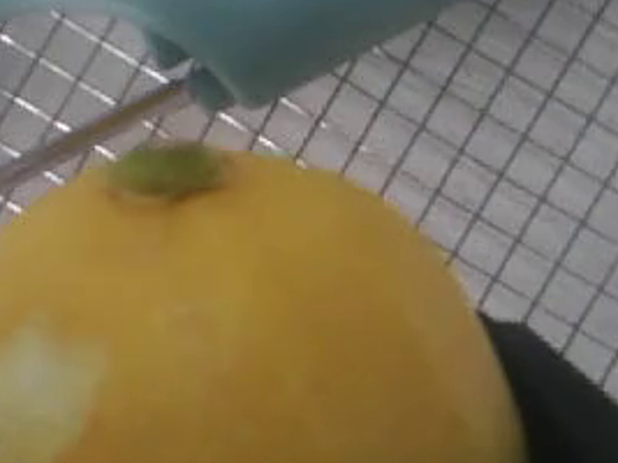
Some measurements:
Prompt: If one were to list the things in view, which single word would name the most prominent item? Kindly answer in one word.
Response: Fruit

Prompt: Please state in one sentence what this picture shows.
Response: The picture shows a close view of a yellow-orange fruit with a green stem end in front of a metal wire mesh, with a teal object above it.

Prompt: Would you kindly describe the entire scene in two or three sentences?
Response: A rounded yellow-orange fruit with a green stem end and a pale patch on its left side fills much of the foreground. Behind it is a metal wire mesh over a light surface, with a thin metal rod at the upper left. A smooth teal object extends in from the top edge, and a dark shape is visible at the lower right.

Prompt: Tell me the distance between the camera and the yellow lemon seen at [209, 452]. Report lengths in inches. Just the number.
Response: 3.2

